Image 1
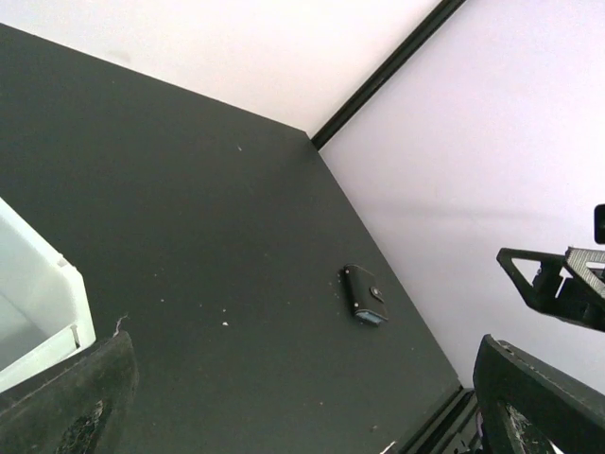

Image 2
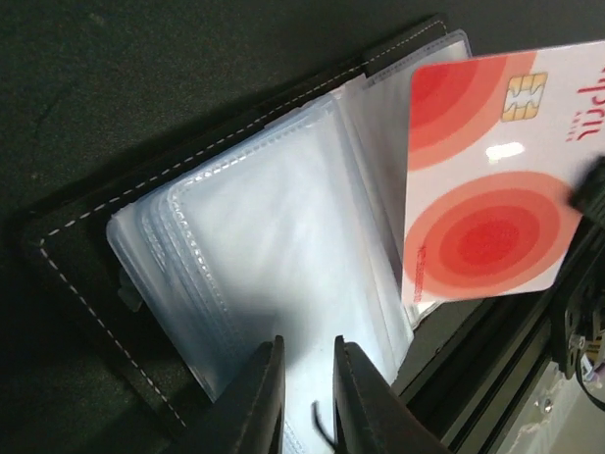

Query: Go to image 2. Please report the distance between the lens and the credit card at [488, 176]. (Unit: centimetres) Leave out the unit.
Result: 10.5
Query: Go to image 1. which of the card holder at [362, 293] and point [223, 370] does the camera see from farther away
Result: card holder at [362, 293]
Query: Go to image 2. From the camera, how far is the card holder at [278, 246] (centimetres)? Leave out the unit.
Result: 9.5
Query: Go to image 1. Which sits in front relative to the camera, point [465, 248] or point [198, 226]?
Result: point [198, 226]
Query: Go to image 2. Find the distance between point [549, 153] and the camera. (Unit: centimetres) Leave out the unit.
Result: 10.1
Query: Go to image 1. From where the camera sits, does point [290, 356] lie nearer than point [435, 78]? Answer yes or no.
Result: yes
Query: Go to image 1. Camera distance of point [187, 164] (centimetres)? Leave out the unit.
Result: 57.8
